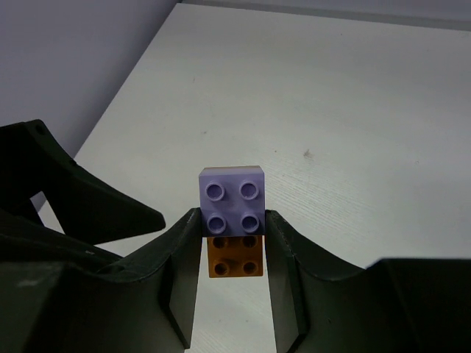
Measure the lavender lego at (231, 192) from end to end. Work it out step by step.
Actual size ≈ 3.4 cm
Endpoints: (231, 167), (233, 236)
Size in the image = sqrt((233 - 231)^2 + (236 - 167)^2) = 69 px
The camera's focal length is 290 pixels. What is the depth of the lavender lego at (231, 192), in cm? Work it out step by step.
Distance = focal length * actual size / size in the image = 290 * 3.4 / 69 = 14.3 cm
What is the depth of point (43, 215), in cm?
61.3
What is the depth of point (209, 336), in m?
0.389
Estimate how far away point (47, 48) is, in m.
0.572
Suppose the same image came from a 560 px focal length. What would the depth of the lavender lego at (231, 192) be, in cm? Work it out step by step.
Distance = focal length * actual size / size in the image = 560 * 3.4 / 69 = 27.6 cm
